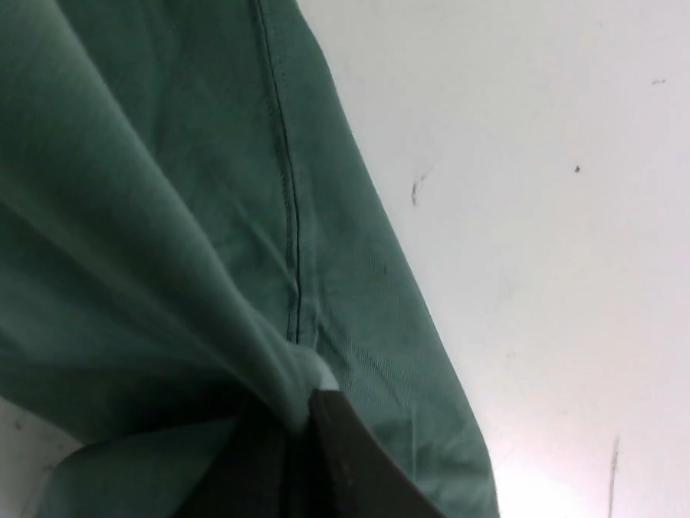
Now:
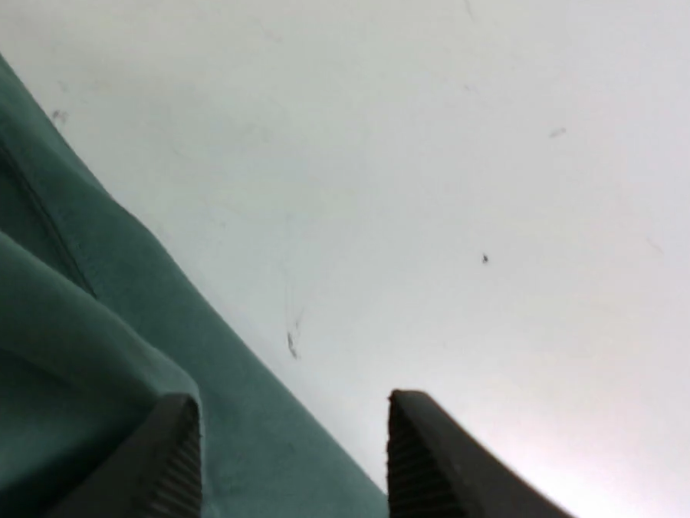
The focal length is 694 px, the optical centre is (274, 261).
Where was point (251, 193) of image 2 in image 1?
[398, 68]
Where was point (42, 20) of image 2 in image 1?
out of view
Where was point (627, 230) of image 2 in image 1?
[668, 194]
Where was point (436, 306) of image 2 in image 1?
[507, 204]
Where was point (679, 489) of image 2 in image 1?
[646, 416]
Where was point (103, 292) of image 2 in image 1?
[275, 105]
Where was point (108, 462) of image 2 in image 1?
on the gripper
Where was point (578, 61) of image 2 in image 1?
[671, 47]
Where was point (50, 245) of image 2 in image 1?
[249, 56]
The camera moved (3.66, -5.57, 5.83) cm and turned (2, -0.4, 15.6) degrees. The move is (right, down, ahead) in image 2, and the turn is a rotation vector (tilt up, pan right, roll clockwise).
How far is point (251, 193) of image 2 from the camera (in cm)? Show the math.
Same point in image 1: (398, 68)
Lens distortion: small
With the camera's turn undone = (398, 68) rotated by (-2, 0.4, -15.6) degrees = (349, 67)
Parallax in y = 67 - 193 = -126 px
Pixels from centre = 67 - 261 = -194 px
Depth = (focal length · move down - pixels from centre · move ahead) / parallax = (694 · (-5.57) - (-194) · 5.83) / (-126) = (-3865.58 - (-1131.02)) / (-126) = -2734.56 / (-126) = 21.7 cm
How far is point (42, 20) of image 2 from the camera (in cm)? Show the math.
Same point in image 1: out of view, so can't triangulate
Depth ≈ 19.8 cm
